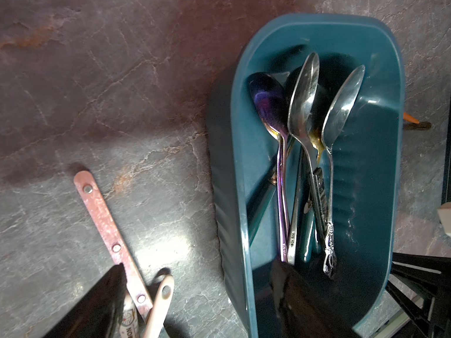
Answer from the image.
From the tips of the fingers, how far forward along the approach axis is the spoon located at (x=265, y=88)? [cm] 12.0 cm more.
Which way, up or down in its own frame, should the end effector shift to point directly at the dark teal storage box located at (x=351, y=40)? Shift up.
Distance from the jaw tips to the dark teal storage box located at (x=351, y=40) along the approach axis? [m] 0.108 m in the pointing direction.
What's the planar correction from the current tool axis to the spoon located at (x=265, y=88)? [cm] Shift 5.8 cm to the right and 6.3 cm up.
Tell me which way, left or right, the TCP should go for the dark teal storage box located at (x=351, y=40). Easy: right.
